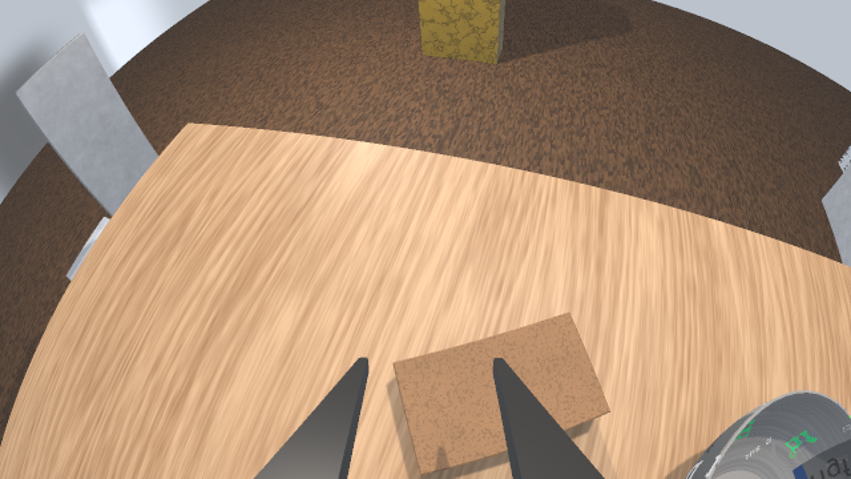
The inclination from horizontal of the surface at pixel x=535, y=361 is 0°.
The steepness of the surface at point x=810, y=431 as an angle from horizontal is 65°.
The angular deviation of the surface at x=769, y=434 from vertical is 39°.
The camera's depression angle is 56°.
